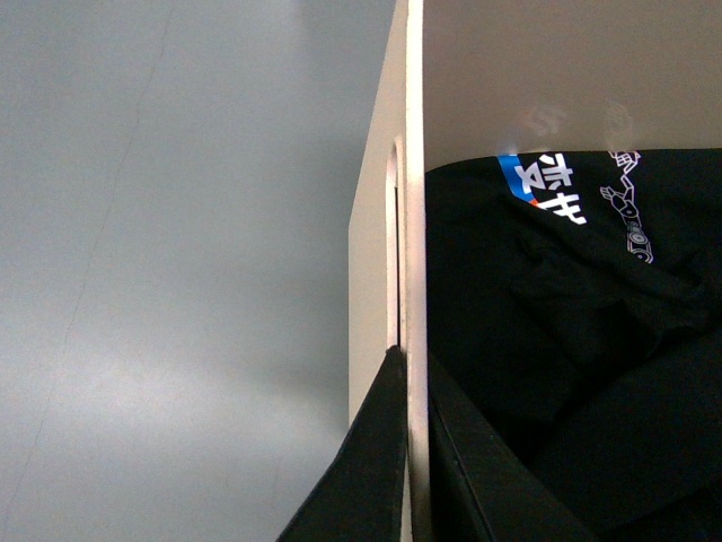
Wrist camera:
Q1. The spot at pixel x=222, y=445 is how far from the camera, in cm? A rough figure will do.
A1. 37 centimetres

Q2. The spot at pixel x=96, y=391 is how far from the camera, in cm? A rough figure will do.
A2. 38 centimetres

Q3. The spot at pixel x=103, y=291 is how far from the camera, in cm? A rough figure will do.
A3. 41 centimetres

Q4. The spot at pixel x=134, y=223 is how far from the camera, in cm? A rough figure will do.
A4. 43 centimetres

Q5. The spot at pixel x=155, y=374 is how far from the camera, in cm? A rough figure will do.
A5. 39 centimetres

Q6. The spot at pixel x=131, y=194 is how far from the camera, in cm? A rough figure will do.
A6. 44 centimetres

